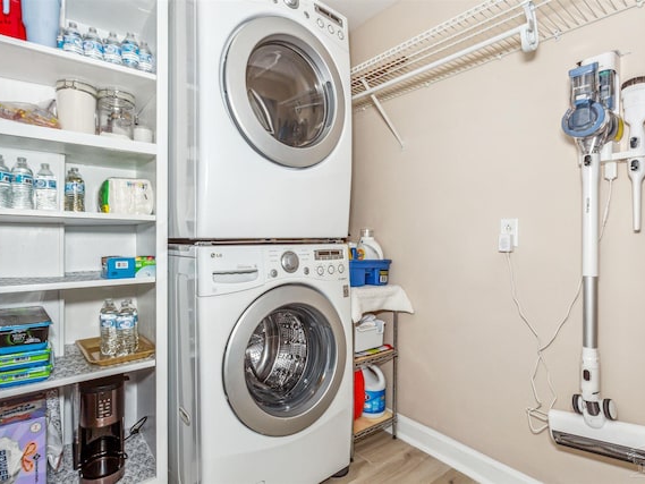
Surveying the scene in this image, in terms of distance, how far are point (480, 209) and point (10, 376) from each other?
1849 mm

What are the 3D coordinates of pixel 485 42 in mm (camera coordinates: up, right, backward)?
(770, 631, -1452)

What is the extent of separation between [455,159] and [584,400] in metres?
1.11

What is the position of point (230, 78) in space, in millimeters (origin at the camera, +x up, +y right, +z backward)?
(558, -313, -1299)

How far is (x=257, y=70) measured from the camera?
1464mm

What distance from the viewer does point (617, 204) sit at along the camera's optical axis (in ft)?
4.30

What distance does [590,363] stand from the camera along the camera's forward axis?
130 cm

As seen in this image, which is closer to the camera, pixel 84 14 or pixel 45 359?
pixel 45 359

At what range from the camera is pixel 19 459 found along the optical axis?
4.16 feet

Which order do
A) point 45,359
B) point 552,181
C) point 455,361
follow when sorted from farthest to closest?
point 455,361, point 552,181, point 45,359

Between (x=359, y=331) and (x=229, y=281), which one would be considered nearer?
(x=229, y=281)

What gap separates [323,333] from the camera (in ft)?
5.19

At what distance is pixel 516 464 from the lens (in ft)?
5.19

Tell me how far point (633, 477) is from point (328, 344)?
3.75 ft

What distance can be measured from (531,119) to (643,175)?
1.51ft

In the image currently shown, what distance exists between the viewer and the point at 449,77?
1835 mm

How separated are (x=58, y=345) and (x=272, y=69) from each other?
1410 mm

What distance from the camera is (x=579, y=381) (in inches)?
55.3

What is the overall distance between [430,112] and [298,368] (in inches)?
55.1

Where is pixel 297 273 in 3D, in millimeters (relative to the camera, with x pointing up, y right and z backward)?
(-124, -96, -1474)

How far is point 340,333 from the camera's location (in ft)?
5.21

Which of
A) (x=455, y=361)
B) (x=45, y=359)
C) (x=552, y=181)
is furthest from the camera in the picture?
(x=455, y=361)

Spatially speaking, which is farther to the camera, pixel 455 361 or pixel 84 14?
pixel 455 361
